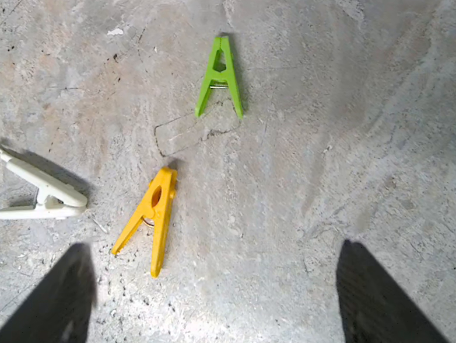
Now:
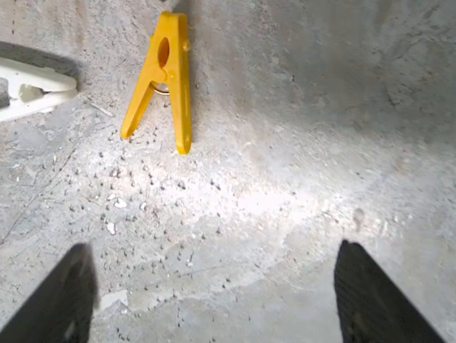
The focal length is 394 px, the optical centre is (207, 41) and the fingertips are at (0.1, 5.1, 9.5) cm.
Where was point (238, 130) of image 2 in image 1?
[197, 266]
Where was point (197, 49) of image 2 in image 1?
[179, 197]
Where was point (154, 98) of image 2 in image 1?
[141, 226]
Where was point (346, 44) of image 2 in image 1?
[281, 219]
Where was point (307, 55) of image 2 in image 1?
[254, 220]
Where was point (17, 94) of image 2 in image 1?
[43, 201]
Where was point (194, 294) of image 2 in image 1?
out of view
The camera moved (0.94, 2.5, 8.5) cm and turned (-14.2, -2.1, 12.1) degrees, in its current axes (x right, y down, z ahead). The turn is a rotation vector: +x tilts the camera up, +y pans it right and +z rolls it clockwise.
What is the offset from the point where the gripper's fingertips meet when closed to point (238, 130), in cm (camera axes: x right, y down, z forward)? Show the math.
Match in image 1: (197, 266)
Lens distortion: small, but non-square pixels can throw off triangulation
Depth by eye ~ 17.2 cm
Right of the camera ~ 1.4 cm
Down from the camera ~ 3.6 cm
From the fingertips = (right, down, depth) - fingertips = (1.4, 3.6, 17.2) - (0.1, 5.1, 9.5) = (1.3, -1.5, 7.7) cm
Between the fingers? no
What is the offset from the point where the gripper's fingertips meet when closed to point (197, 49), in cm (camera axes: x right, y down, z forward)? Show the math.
Match in image 1: (179, 197)
Lens distortion: small, but non-square pixels can throw off triangulation
Depth by eye ~ 17.4 cm
Right of the camera = (x - centre x) * depth / focal length = (197 - 207) * 17.4 / 394 = -0.4 cm
Down from the camera = (y - centre y) * depth / focal length = (49 - 41) * 17.4 / 394 = 0.4 cm
From the fingertips = (right, down, depth) - fingertips = (-0.4, 0.4, 17.4) - (0.1, 5.1, 9.5) = (-0.5, -4.7, 7.9) cm
Between the fingers? no
